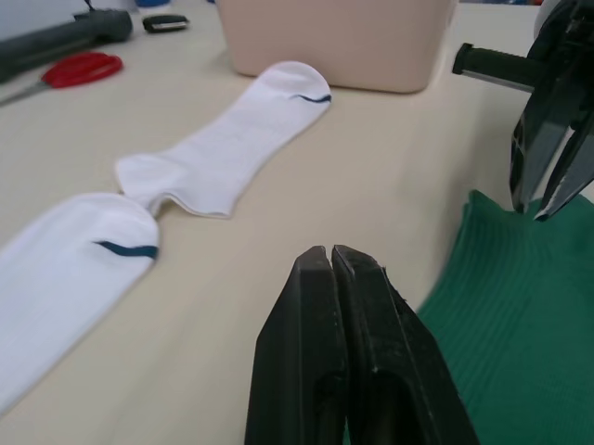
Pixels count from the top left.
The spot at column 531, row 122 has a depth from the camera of 14.0 centimetres.
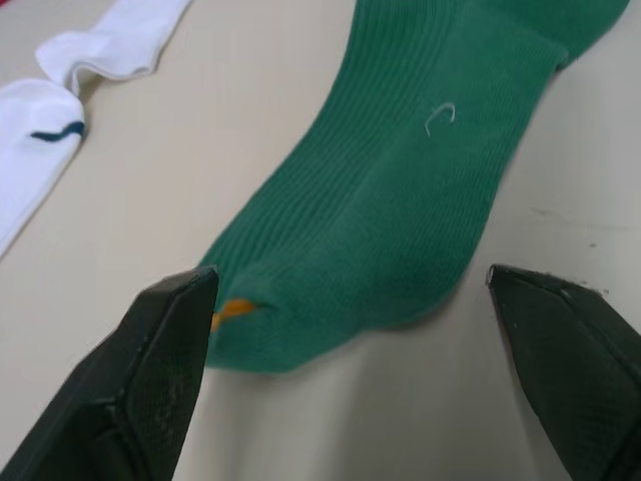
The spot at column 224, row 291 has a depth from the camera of 10.9 centimetres.
